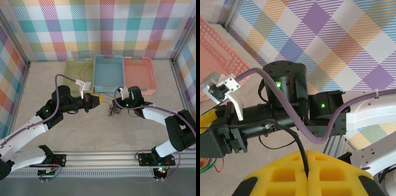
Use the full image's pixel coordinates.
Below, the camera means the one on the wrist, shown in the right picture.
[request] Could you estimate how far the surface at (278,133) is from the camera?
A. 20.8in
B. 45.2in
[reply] A
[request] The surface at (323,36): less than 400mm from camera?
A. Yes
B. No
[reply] B
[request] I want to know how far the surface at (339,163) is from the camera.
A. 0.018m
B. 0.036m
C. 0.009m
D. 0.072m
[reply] D
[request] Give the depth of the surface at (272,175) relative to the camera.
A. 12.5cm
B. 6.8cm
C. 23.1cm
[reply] B
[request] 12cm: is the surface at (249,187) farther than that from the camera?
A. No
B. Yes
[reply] A
